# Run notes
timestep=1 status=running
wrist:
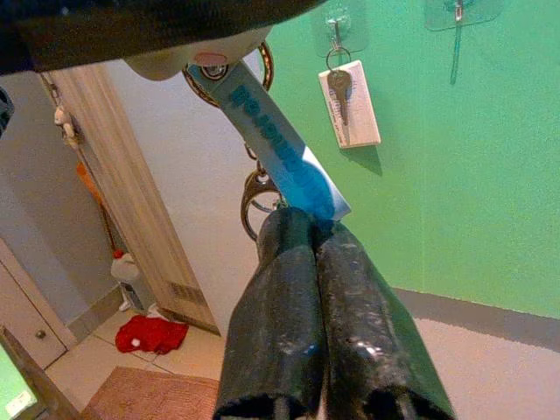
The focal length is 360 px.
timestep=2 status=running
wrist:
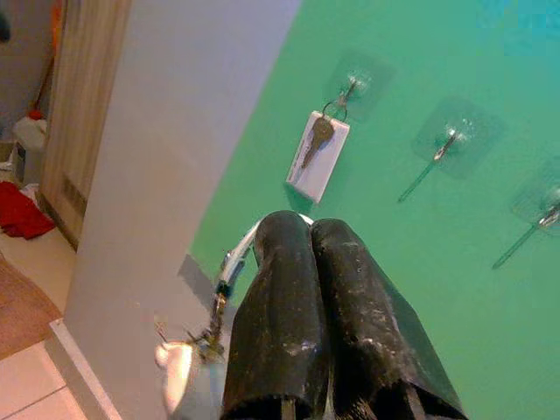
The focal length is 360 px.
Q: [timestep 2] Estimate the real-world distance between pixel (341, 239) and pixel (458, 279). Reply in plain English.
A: My estimate is 26.5 centimetres.
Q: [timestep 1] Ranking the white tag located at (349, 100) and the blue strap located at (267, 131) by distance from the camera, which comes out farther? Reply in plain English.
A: The white tag lies farther out.
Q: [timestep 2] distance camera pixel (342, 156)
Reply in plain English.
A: Close to 33.9 centimetres.
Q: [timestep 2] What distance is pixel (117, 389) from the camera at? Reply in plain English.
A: Depth: 71.2 centimetres.
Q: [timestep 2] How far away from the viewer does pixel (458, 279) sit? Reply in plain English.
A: 29.8 centimetres.
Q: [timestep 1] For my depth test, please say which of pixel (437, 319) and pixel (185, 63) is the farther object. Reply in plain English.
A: Probably pixel (437, 319).
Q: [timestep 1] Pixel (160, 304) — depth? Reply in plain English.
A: Estimated at 116.1 centimetres.
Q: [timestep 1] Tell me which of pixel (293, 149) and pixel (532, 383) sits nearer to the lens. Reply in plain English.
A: Going with pixel (293, 149).
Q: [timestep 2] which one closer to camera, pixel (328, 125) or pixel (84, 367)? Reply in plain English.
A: That's pixel (328, 125).
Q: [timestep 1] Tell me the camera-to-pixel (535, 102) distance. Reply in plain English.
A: I'd say 27.3 centimetres.
